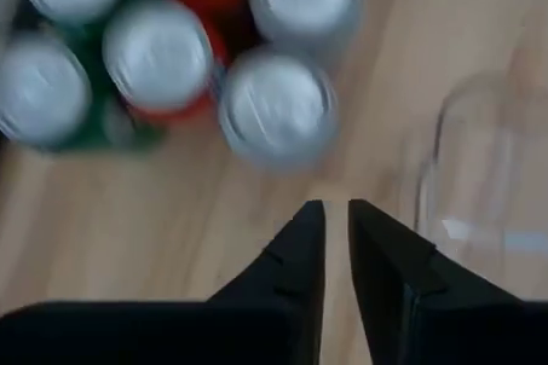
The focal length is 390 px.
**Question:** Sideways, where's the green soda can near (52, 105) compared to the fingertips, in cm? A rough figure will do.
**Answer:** left by 13 cm

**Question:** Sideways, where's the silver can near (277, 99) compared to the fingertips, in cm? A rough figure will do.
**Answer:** left by 2 cm

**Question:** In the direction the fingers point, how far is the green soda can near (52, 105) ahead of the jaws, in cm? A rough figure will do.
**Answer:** roughly 10 cm

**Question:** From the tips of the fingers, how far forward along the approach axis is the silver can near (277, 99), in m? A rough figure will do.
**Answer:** roughly 0.10 m

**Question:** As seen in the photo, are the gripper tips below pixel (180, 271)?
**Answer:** no

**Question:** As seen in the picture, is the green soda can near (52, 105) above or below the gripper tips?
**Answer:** above

